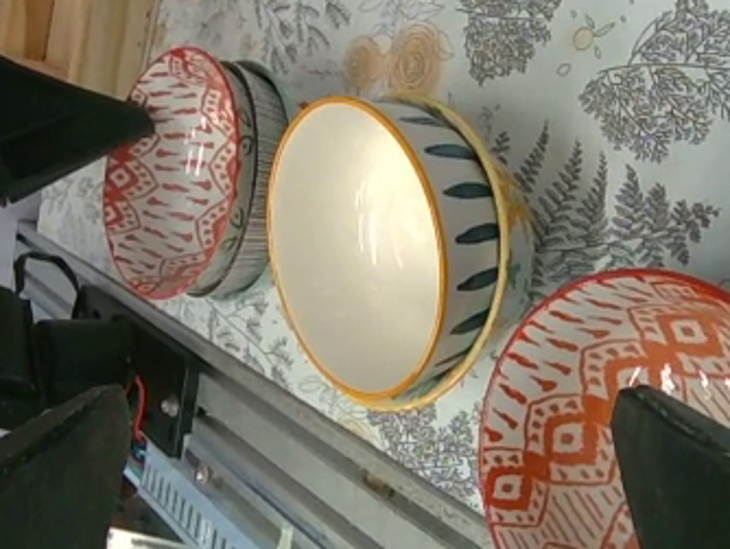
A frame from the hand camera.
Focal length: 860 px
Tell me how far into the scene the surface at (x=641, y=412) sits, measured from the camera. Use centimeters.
13.4 cm.

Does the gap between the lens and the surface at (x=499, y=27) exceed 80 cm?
No.

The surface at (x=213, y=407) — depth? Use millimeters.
543 mm.

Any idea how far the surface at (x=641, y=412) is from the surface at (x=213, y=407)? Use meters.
0.436 m.

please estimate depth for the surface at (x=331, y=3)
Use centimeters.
45.9 cm.

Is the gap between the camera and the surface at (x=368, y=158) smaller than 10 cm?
No.

